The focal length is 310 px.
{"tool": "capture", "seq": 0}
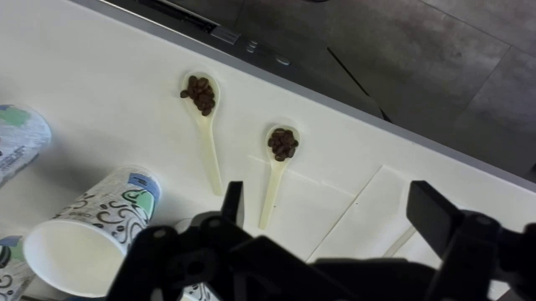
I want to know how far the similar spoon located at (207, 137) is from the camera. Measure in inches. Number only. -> 12.6
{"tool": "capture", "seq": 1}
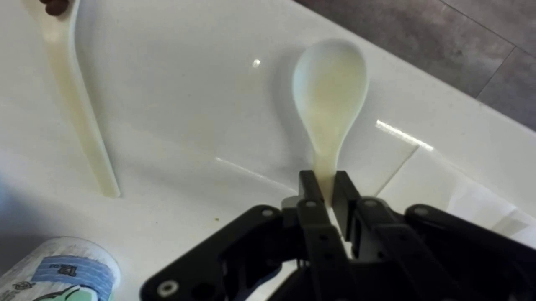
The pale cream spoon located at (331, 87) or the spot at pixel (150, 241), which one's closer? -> pale cream spoon located at (331, 87)
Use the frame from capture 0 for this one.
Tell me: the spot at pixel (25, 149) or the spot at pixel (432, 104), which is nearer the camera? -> spot at pixel (25, 149)
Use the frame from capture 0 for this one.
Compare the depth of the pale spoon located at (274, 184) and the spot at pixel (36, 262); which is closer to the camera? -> spot at pixel (36, 262)
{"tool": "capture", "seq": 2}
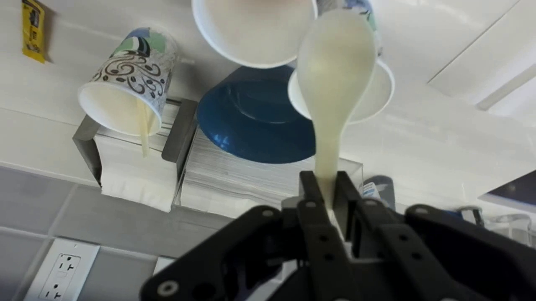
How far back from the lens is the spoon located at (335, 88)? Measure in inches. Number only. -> 6.3
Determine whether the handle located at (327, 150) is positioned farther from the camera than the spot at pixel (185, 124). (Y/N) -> N
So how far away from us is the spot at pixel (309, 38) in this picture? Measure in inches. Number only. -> 6.4
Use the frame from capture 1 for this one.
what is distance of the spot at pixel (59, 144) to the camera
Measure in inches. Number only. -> 7.0
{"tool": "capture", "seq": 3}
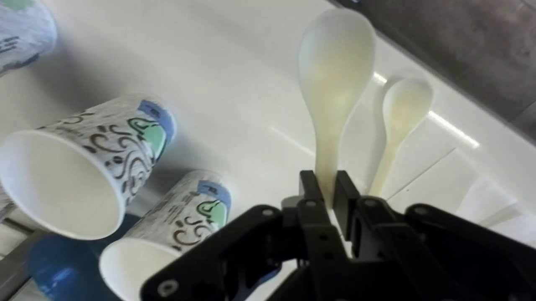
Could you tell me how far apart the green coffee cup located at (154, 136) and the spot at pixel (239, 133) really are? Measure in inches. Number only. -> 3.0
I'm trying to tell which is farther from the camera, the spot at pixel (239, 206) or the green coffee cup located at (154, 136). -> spot at pixel (239, 206)
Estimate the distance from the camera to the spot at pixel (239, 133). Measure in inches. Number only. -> 11.5
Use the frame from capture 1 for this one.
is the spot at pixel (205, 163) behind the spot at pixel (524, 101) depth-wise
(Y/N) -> N
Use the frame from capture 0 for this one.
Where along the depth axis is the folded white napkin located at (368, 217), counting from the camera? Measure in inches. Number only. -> 14.5
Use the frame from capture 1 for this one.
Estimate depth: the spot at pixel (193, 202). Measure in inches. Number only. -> 7.7
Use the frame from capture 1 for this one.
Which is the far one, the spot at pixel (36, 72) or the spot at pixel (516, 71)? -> spot at pixel (516, 71)
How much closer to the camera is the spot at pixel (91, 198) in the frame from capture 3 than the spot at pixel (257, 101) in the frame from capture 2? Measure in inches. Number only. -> 8.4
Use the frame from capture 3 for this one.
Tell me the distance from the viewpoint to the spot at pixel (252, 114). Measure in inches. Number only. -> 11.0
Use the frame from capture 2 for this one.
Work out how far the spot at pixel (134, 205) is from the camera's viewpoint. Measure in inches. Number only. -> 21.2
